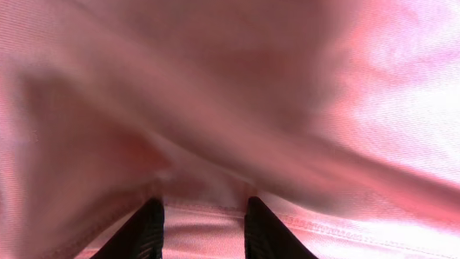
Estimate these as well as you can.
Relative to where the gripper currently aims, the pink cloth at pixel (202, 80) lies 0.002 m right and 0.043 m up.
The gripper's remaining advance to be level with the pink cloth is 0.012 m.
